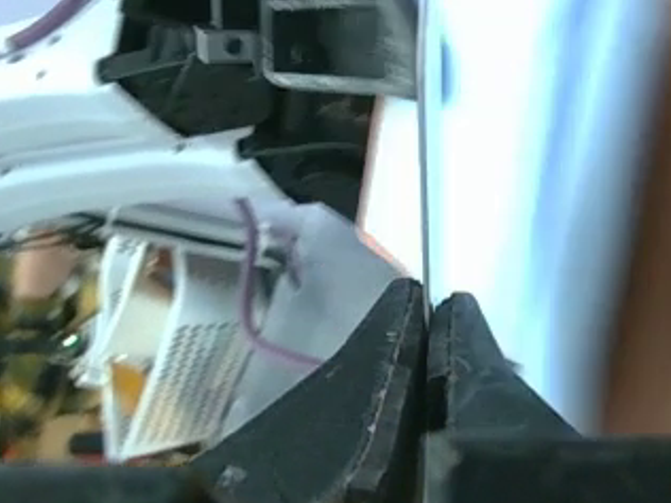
1. What's the distance from my viewpoint to the point at (187,353)? Tell me briefly.
In this image, the depth of the point at (187,353) is roughly 937 millimeters.
2. What's the depth of the point at (355,349) in this frame? Tell me briefly.
From where the picture was taken, the point at (355,349) is about 116 millimeters away.
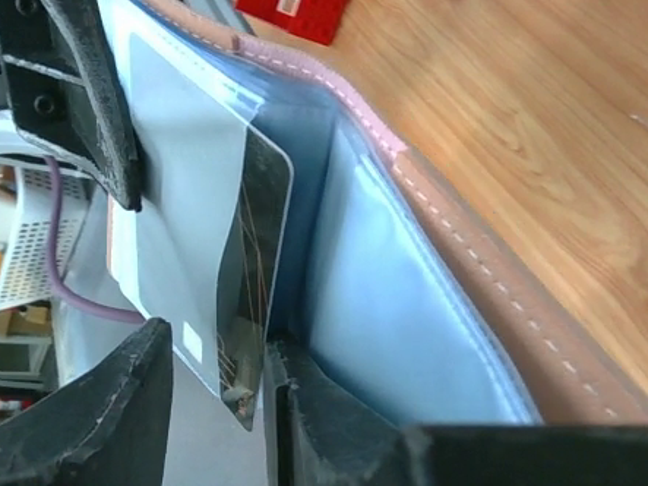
3. What's the distance from my viewpoint to the point at (217,344)? Tell me briefly.
In this image, the depth of the point at (217,344) is roughly 146 millimeters.
4. What's the depth of the point at (253,88) in this frame? Tell me briefly.
From where the picture was taken, the point at (253,88) is about 104 millimeters away.
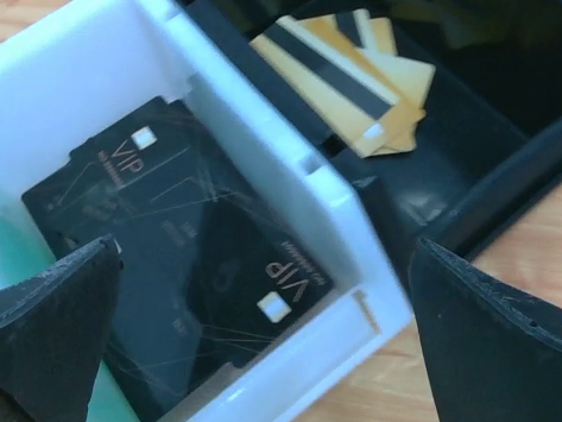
5. What's the distance from my viewpoint to the point at (163,415)? Tell me briefly.
In this image, the depth of the point at (163,415) is roughly 202 millimeters.
6. What's the depth of the point at (52,338) in this frame? Tell me briefly.
From where the picture was taken, the point at (52,338) is about 101 millimeters away.
